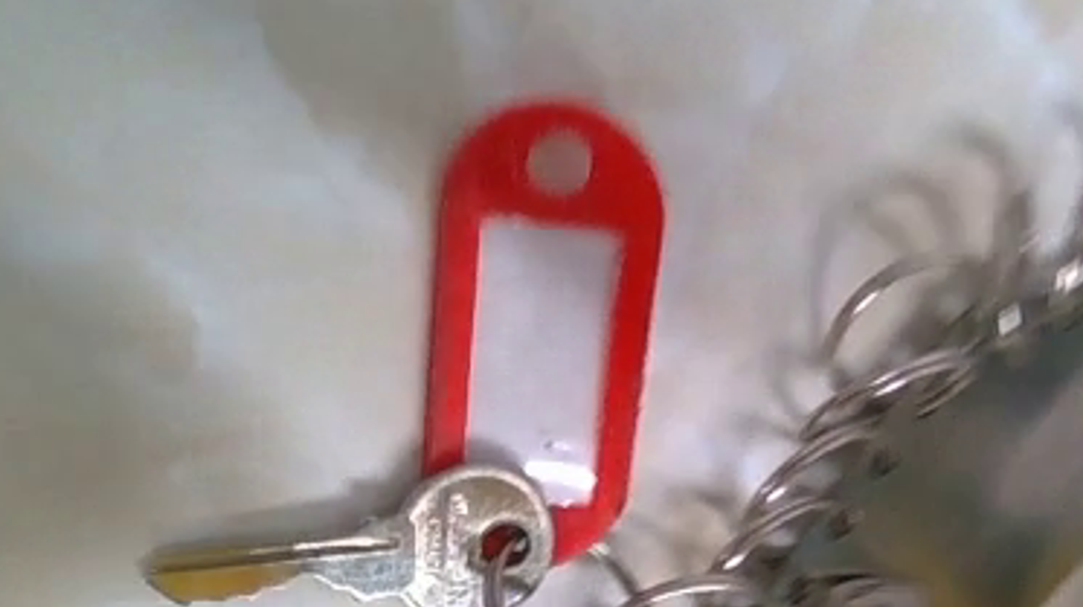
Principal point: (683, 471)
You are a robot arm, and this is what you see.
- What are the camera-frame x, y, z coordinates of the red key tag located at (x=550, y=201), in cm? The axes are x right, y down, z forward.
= (-1.3, -2.7, 11.5)
